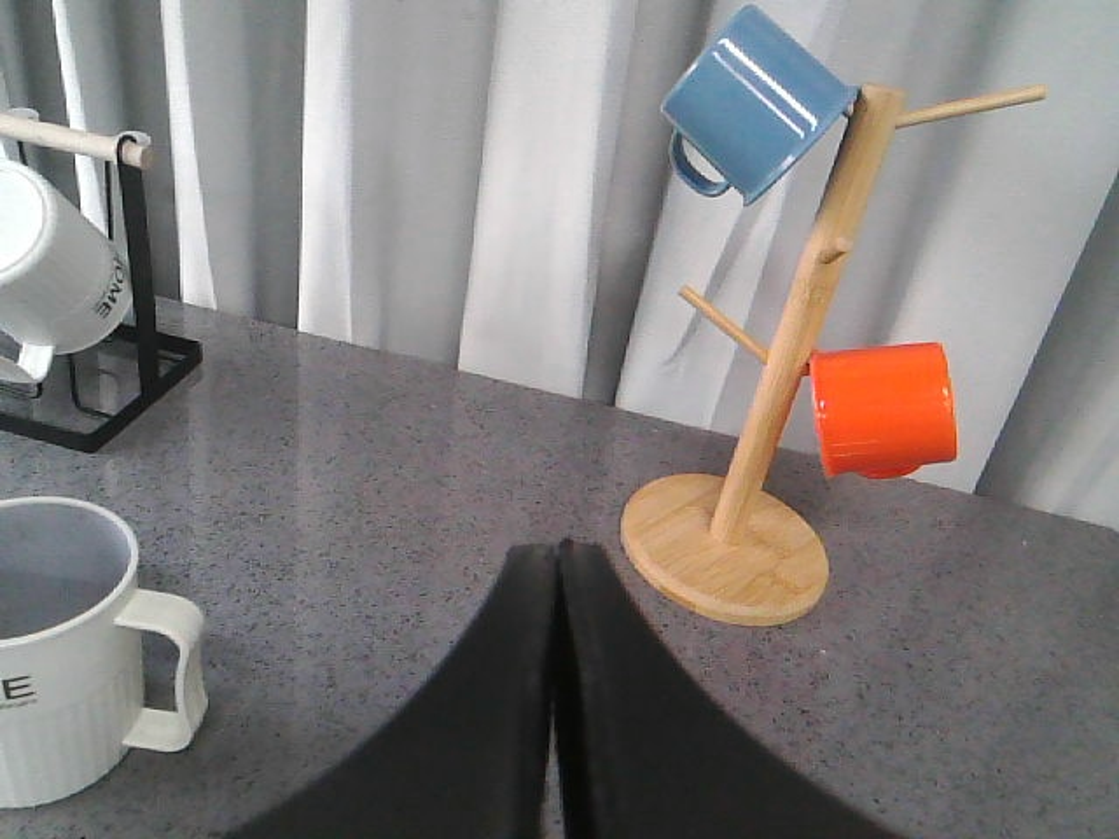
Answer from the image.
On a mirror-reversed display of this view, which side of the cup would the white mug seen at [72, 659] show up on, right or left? right
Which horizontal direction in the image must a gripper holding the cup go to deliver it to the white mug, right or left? left
